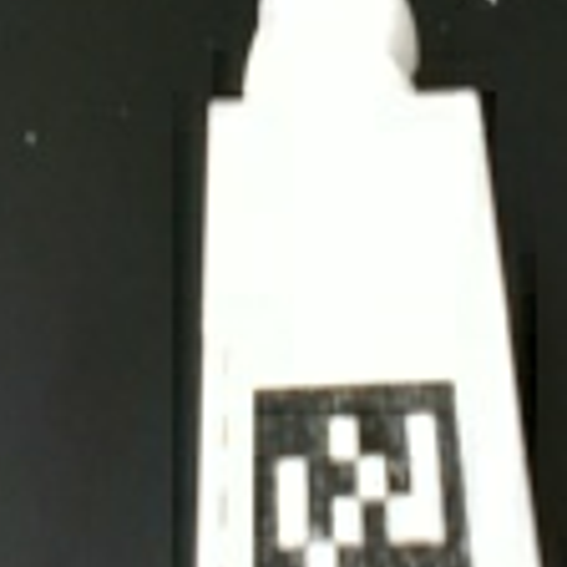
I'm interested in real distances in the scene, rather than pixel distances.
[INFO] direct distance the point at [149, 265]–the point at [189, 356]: 0.5 inches.
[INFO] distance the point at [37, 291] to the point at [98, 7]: 1.4 inches.
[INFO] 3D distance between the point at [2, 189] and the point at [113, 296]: 0.8 inches.
